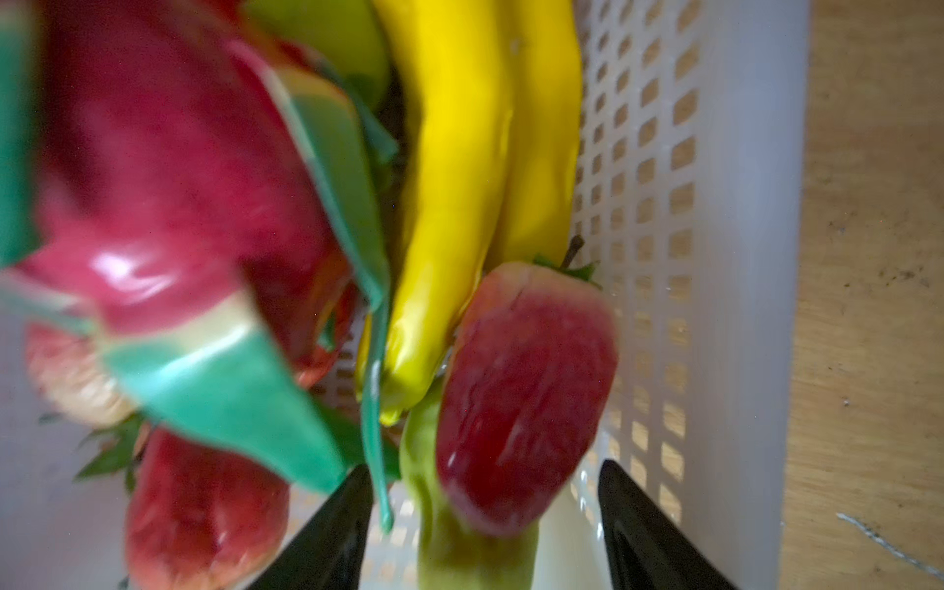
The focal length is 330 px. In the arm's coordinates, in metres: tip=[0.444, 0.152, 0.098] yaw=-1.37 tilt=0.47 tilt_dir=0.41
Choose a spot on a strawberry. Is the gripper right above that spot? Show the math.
Strawberry: at (526, 398)
Going straight down, the gripper lands at: (478, 479)
Error right in the picture ≈ 0.014 m
Error up in the picture ≈ 0.024 m
Picture right, in the arm's axes = (cos(yaw), sin(yaw)) = (cos(-1.37), sin(-1.37)) = (0.199, -0.980)
Picture up, in the arm's axes = (-sin(yaw), cos(yaw)) = (0.980, 0.199)
Move = error right × picture right + error up × picture up = 0.014 × (0.199, -0.980) + 0.024 × (0.980, 0.199) = (0.026, -0.009) m
Target = tip + move = (0.444, 0.152) + (0.026, -0.009) = (0.470, 0.143) m
Distance to move = √(0.026² + (-0.009)²) = 0.028 m
Lined up (within 0.02 m)? 0.028 ≥ 0.02, so no
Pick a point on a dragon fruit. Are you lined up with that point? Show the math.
Dragon fruit: at (168, 178)
Going straight down, the gripper lands at: (478, 479)
Error right in the picture ≈ -0.057 m
Error up in the picture ≈ 0.072 m
Picture right, in the arm's axes = (cos(yaw), sin(yaw)) = (cos(-1.37), sin(-1.37)) = (0.199, -0.980)
Picture up, in the arm's axes = (-sin(yaw), cos(yaw)) = (0.980, 0.199)
Move = error right × picture right + error up × picture up = -0.057 × (0.199, -0.980) + 0.072 × (0.980, 0.199) = (0.059, 0.070) m
Target = tip + move = (0.444, 0.152) + (0.059, 0.070) = (0.503, 0.222) m
Distance to move = √(0.059² + 0.070²) = 0.092 m
Lined up (within 0.02 m)? 0.092 ≥ 0.02, so no
